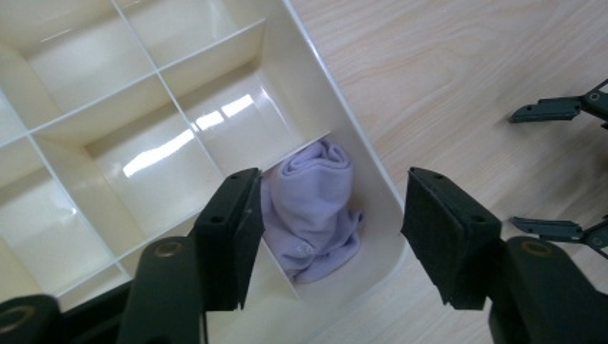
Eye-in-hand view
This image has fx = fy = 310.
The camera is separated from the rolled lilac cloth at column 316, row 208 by 15.8 centimeters.
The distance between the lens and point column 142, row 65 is 18.2 centimeters.
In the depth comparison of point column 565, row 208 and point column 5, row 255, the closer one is point column 5, row 255.
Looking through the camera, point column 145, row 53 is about 18.1 centimeters away.
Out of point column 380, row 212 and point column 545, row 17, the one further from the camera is point column 545, row 17.
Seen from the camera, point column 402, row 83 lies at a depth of 22.4 centimeters.
